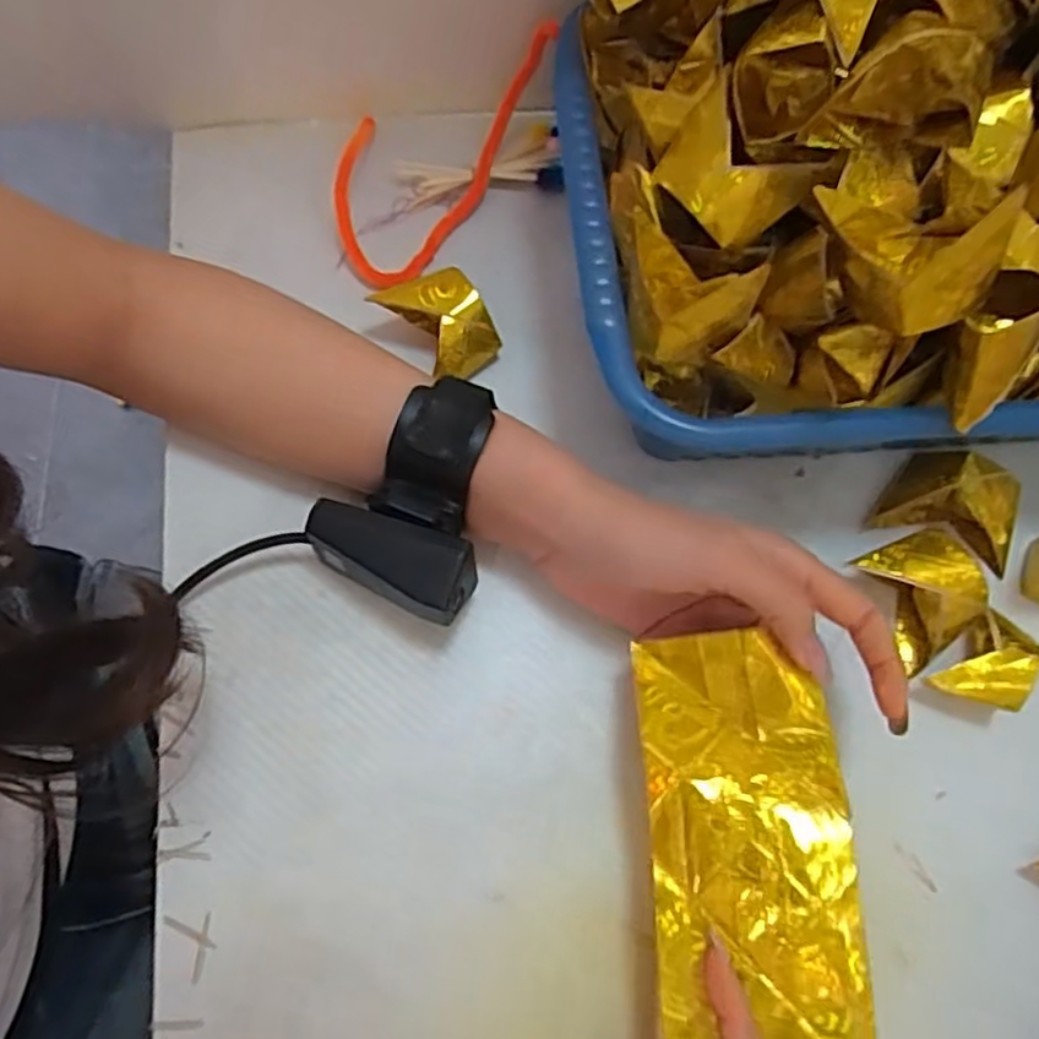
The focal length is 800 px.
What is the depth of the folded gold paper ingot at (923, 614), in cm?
35.1
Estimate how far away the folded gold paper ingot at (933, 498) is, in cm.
36.4
